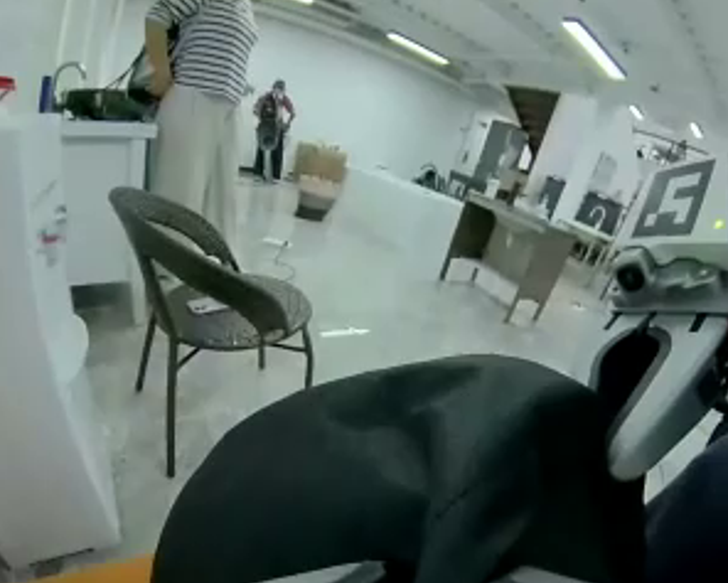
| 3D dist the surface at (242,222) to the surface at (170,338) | 2.64 meters |
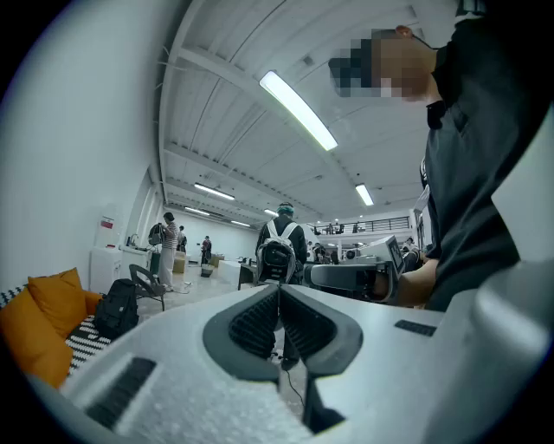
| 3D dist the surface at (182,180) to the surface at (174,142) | 1.82 meters |
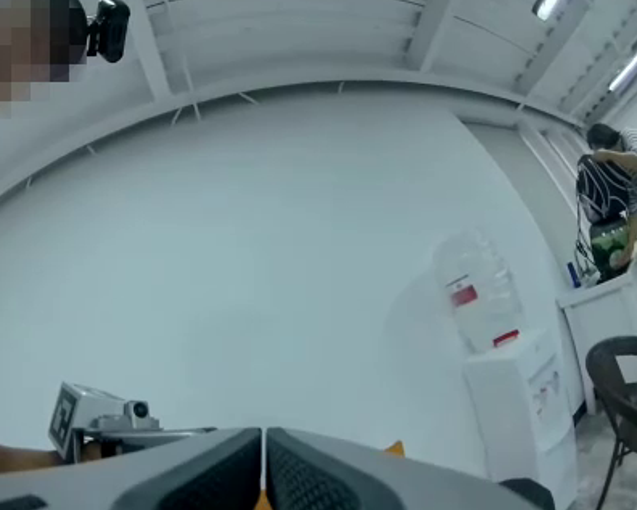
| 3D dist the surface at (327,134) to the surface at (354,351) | 1.25 meters |
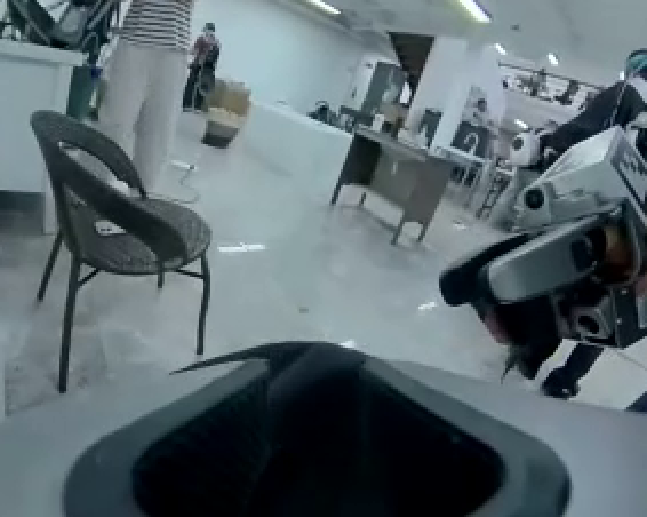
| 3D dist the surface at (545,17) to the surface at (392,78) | 2.44 meters |
